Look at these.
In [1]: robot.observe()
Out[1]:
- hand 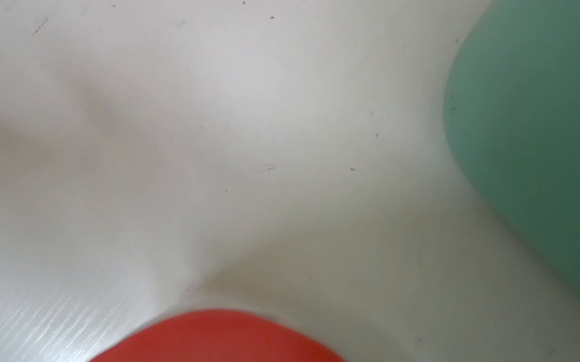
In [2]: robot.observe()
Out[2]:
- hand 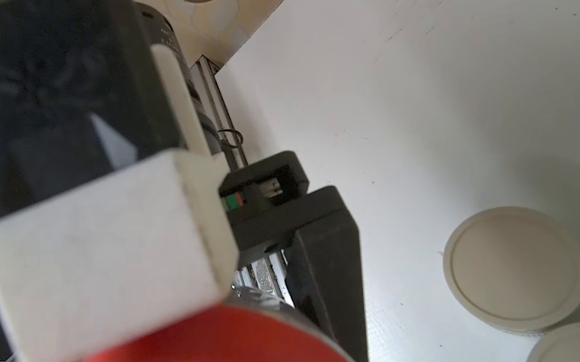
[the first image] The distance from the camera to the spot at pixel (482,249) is 17.5 centimetres.
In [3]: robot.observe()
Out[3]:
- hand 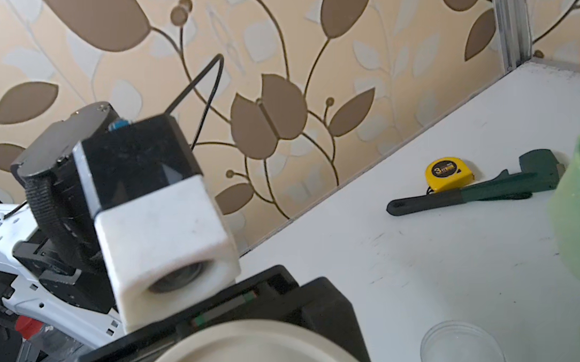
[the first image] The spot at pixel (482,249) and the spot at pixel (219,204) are 11.7 centimetres apart.
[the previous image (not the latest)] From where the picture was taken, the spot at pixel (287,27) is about 58.2 centimetres away.
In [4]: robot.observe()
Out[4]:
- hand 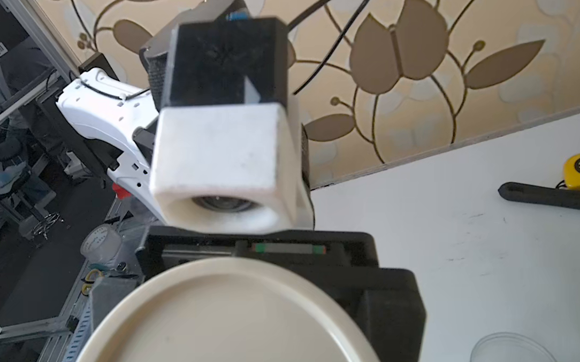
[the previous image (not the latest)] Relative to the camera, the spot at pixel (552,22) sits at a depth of 72.6 centimetres.
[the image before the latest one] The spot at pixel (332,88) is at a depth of 73.1 centimetres.
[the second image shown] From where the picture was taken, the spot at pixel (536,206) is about 34.4 centimetres away.
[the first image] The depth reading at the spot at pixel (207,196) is 16.4 centimetres.
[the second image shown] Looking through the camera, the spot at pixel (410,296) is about 36.9 centimetres away.
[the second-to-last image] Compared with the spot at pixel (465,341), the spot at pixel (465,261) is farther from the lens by 19.6 centimetres.
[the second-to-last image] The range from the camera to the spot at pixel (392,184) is 69.6 centimetres.
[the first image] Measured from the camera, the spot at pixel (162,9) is 17.8 centimetres away.
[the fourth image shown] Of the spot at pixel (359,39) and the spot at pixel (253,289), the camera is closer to the spot at pixel (253,289).
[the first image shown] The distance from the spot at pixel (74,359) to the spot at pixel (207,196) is 9.3 centimetres.
